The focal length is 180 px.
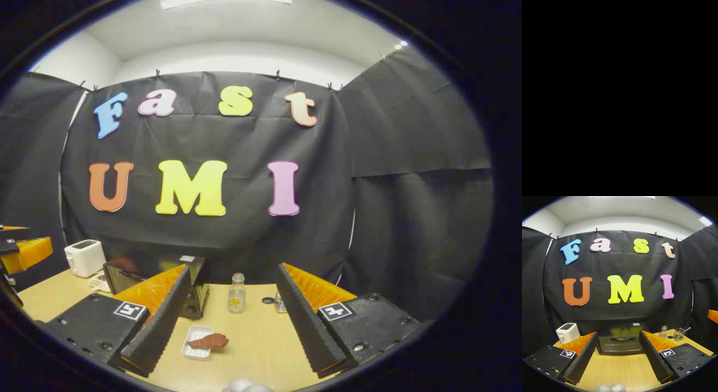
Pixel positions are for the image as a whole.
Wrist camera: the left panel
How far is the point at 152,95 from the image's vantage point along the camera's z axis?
0.73 meters

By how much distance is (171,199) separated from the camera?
0.78 metres

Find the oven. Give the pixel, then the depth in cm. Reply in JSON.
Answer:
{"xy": [195, 288], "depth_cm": 41.0}

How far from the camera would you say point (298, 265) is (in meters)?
0.87

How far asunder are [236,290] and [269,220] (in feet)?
1.44

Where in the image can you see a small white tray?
[194, 348]

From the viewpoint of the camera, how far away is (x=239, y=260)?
0.82 m

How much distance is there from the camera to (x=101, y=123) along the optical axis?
62.6 centimetres

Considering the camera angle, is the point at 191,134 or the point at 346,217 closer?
the point at 191,134

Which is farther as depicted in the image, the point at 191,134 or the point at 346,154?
the point at 346,154

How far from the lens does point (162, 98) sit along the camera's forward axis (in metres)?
0.76

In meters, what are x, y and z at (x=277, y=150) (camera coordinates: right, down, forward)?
(0.090, -0.272, 0.889)

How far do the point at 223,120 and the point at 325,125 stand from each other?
0.60m

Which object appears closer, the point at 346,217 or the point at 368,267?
the point at 368,267

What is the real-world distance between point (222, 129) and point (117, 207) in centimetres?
74.6

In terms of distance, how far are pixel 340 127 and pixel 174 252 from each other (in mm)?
1264

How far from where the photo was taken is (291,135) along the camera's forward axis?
2.979ft

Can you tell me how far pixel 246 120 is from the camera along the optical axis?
2.845ft

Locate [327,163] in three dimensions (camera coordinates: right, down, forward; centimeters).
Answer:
(38.0, -20.6, 92.9)
